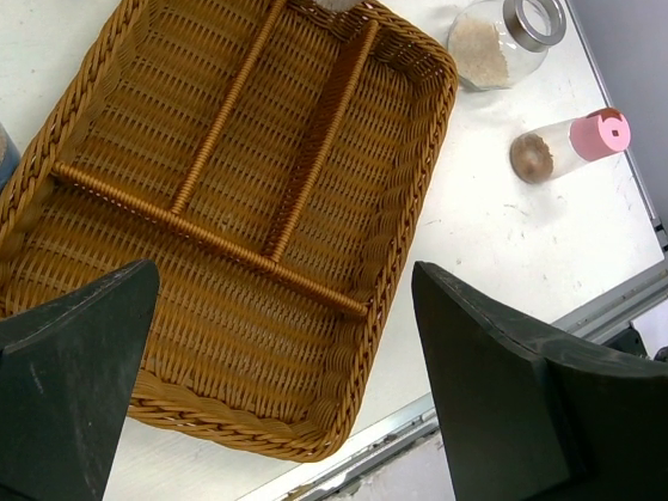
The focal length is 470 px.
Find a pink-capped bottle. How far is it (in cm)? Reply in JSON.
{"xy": [551, 151], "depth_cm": 51.0}
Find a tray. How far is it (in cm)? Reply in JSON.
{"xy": [243, 135], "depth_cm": 42.7}
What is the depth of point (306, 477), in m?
0.41
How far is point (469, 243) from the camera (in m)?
0.51
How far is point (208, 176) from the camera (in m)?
0.41
